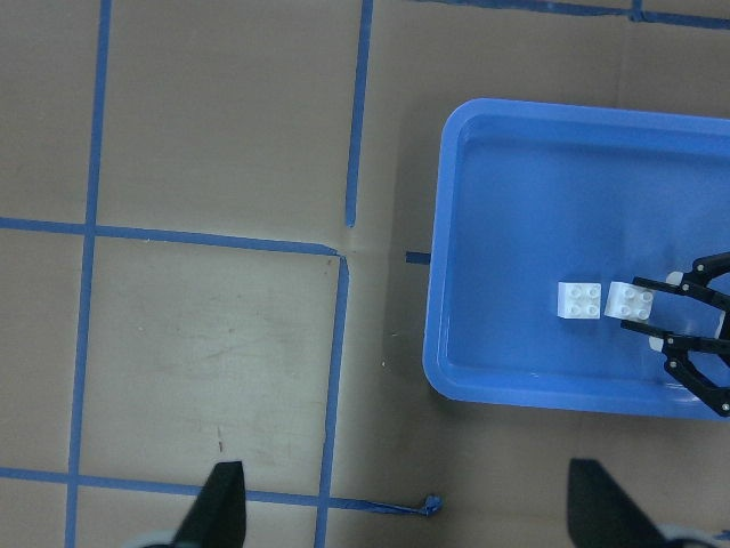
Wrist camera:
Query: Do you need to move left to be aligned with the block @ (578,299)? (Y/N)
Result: N.
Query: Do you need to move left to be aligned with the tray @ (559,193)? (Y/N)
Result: N.
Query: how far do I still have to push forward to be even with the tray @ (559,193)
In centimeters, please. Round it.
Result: About 34 centimeters.
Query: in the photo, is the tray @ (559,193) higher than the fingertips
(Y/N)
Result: Y.
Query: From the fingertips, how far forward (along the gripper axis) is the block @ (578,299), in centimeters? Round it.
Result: About 32 centimeters.
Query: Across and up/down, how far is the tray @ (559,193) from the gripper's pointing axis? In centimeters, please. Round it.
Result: Right 17 centimeters, up 10 centimeters.
